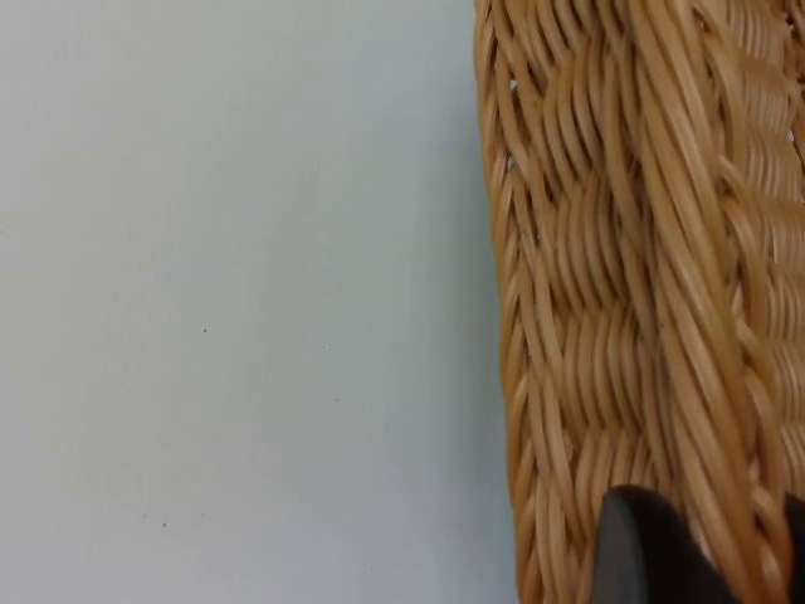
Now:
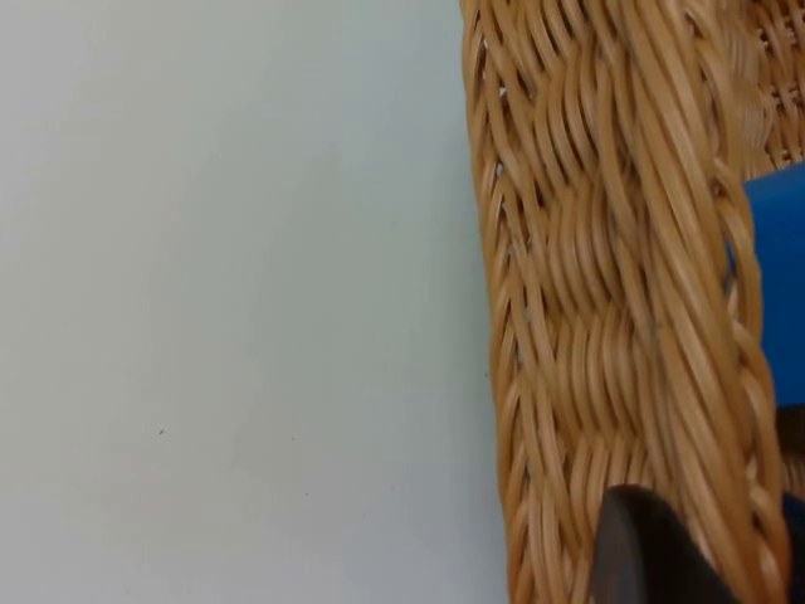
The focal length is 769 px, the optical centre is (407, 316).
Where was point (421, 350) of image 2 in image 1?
[447, 273]
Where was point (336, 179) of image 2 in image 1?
[372, 97]
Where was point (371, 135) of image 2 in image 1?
[406, 56]
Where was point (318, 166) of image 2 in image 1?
[356, 83]
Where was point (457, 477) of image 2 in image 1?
[476, 396]
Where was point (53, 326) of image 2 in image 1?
[106, 222]
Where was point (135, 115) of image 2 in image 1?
[182, 17]
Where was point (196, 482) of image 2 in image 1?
[239, 383]
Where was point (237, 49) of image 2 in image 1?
out of view
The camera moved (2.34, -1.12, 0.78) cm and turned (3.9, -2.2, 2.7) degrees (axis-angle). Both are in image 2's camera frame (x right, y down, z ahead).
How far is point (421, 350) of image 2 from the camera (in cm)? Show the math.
In image 1: (447, 273)
Lens distortion: small
Without the rotation = (447, 273) rotated by (-3.9, 2.2, -2.7) degrees = (476, 323)
Disparity in x = 476 − 421 = 55 px
Pixels from centre = 476 − 407 = 69 px
Depth = (focal length × move right − pixels from centre × move ahead) / disparity = (769 × 2.34 − 69 × 0.78) / 55 = (1799.46 − 53.82) / 55 = 1745.64 / 55 = 31.7 cm
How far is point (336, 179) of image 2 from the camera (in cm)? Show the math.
In image 1: (372, 97)
Lens distortion: small
Without the rotation = (372, 97) rotated by (-3.9, 2.2, -2.7) degrees = (393, 154)
Disparity in x = 393 − 336 = 57 px
Pixels from centre = 393 − 407 = -14 px
Depth = (focal length × move right − pixels from centre × move ahead) / disparity = (769 × 2.34 − (-14) × 0.78) / 57 = (1799.46 − (-10.92)) / 57 = 1810.38 / 57 = 31.8 cm
